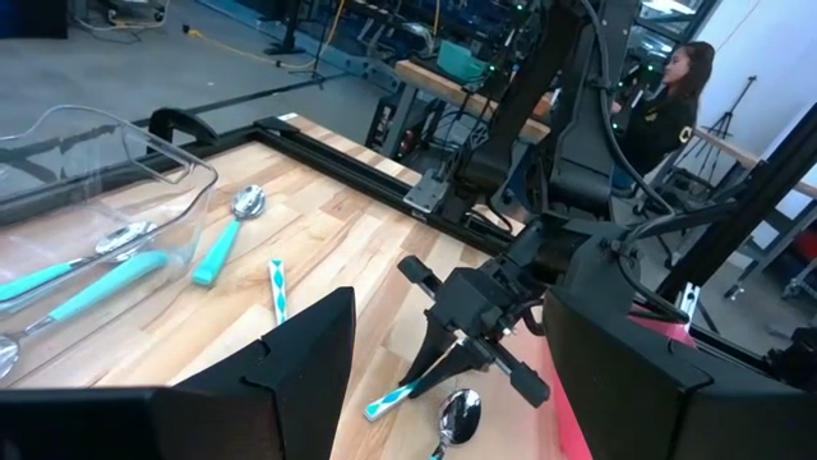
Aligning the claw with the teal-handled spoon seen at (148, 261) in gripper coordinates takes 26.7 cm to the left and 10.5 cm down.
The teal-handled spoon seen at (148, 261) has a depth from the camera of 39.7 cm.
